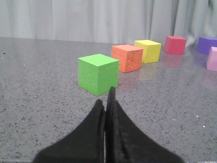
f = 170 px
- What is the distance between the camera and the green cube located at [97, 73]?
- 30 cm
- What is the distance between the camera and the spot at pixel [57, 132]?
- 22 cm
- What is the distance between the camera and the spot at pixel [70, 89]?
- 34 cm
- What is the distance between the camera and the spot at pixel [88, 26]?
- 74 cm
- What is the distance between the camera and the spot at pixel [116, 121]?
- 9 cm
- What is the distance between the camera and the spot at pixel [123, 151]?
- 6 cm
